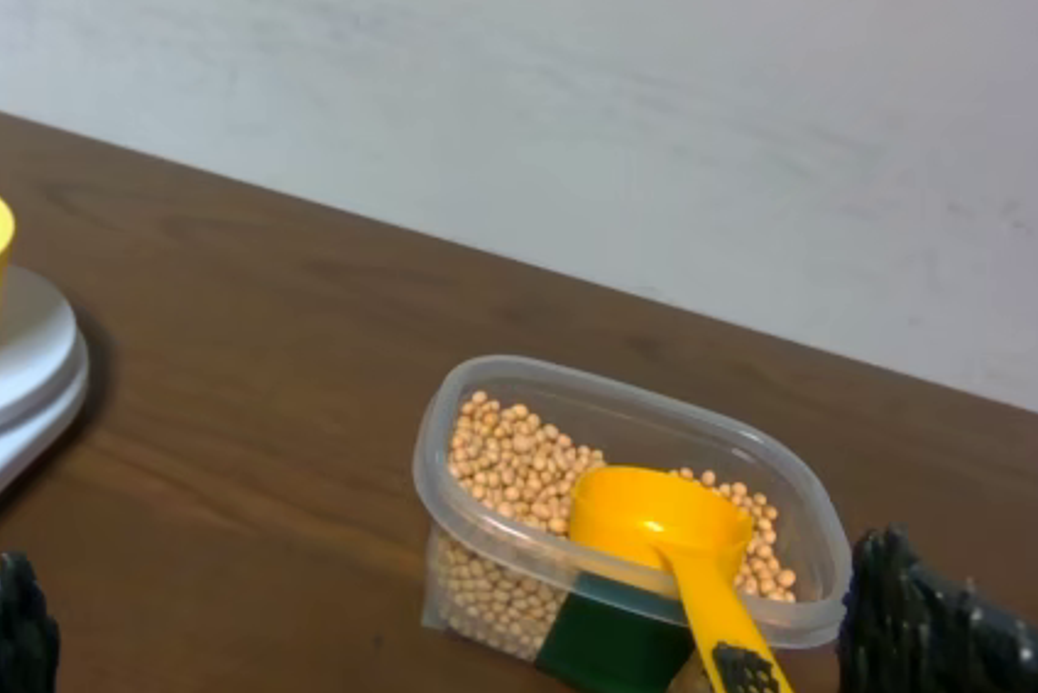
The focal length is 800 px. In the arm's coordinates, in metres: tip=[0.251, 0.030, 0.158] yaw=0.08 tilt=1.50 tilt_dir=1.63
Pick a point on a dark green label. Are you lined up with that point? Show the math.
Dark green label: at (598, 647)
Going straight down, the gripper lands: below the picture
Gap right in the picture ≈ 0.089 m
Gap up in the picture ≈ 0.127 m
Picture right, in the arm's axes = (cos(yaw), sin(yaw)) = (cos(0.08), sin(0.08)) = (0.997, 0.080)
Picture up, in the arm's axes = (-sin(yaw), cos(yaw)) = (-0.080, 0.997)
Move = gap right × picture right + gap up × picture up = 0.089 × (0.997, 0.080) + 0.127 × (-0.080, 0.997) = (0.079, 0.134) m
New position = tip + move = (0.251, 0.030) + (0.079, 0.134) = (0.330, 0.164) m
Length of the move = √(0.079² + 0.134²) = 0.156 m
Lined up (within 0.02 m)? 0.156 ≥ 0.02, so no
